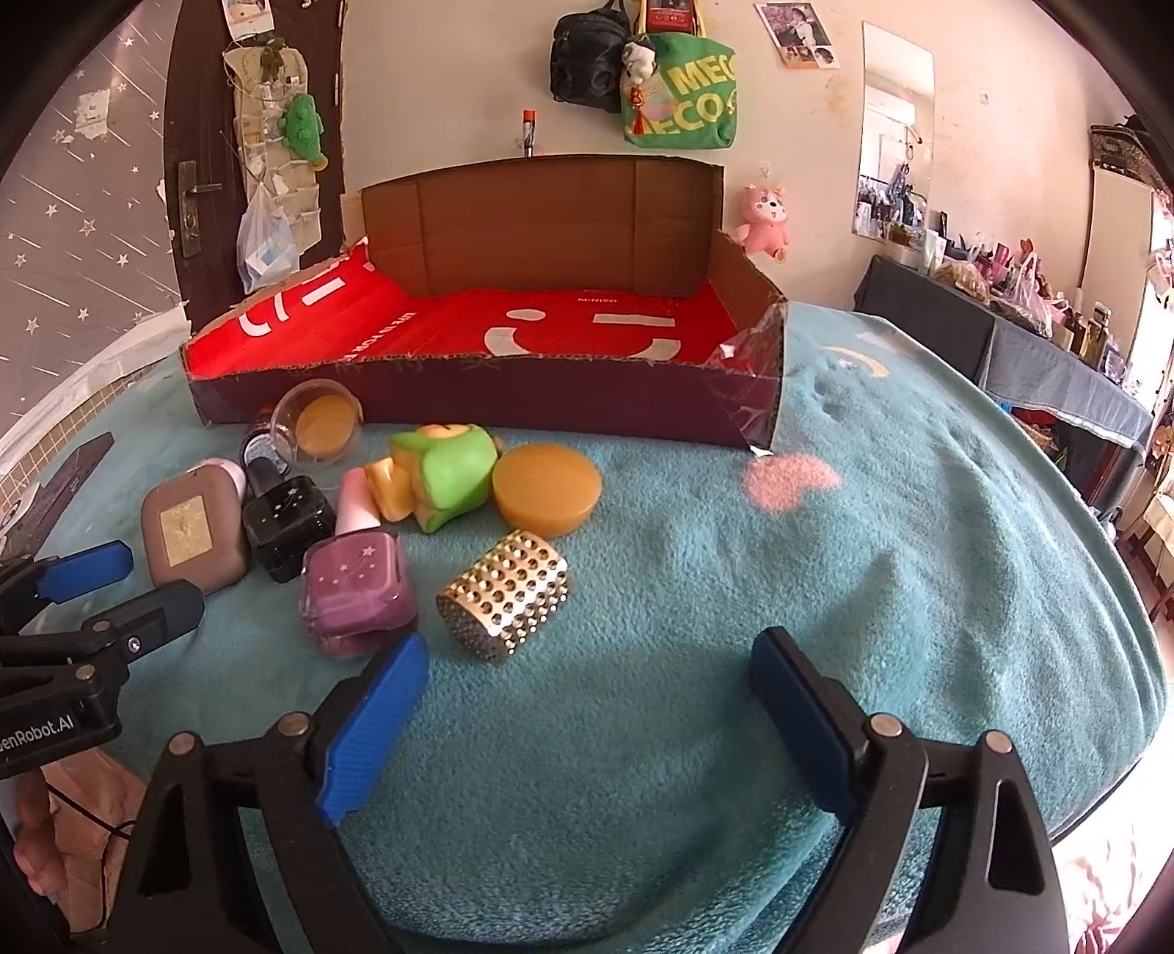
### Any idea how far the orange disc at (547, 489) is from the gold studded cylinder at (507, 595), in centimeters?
It comes to 4.9 cm.

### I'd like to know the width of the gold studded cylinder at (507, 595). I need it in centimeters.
That'd be about 2.4 cm.

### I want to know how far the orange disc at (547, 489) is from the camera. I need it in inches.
About 5.8 in from the camera.

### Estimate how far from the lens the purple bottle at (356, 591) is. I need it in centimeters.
The purple bottle at (356, 591) sits about 11.1 cm away.

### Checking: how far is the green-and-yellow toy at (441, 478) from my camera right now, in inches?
That's 5.4 in.

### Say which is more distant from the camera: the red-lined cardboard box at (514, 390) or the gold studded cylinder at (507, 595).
I think the red-lined cardboard box.

